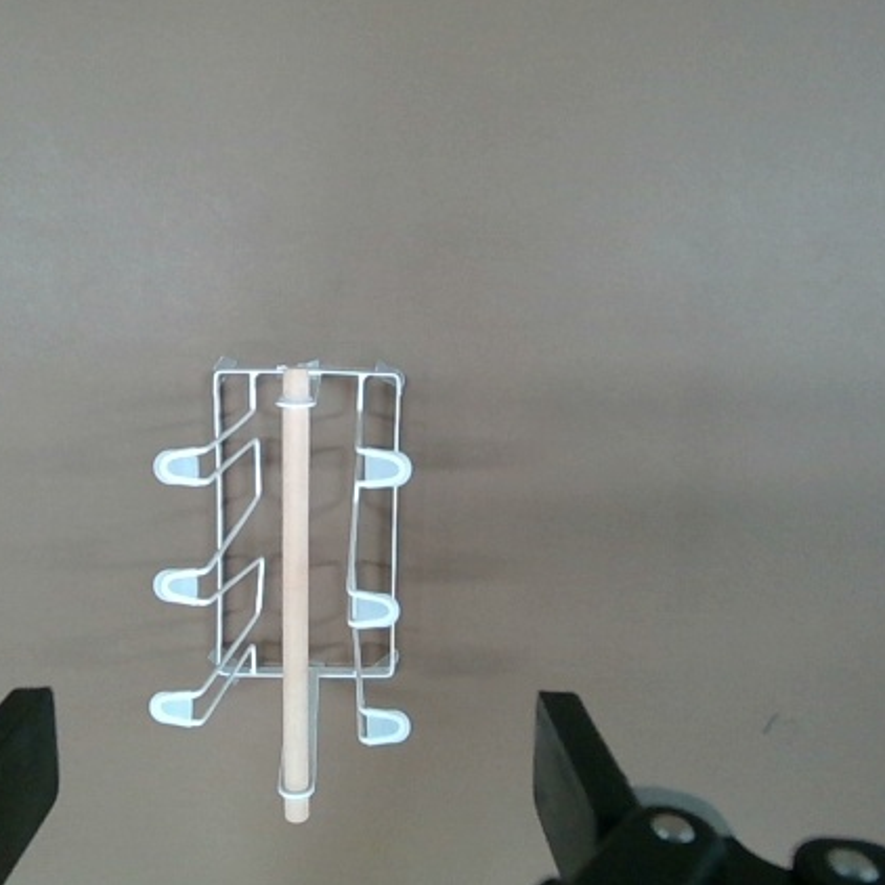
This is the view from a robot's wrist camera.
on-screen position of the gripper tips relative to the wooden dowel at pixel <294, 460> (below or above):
Below
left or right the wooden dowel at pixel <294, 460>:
Left
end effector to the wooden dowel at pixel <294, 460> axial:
25 cm
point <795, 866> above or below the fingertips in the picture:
Below
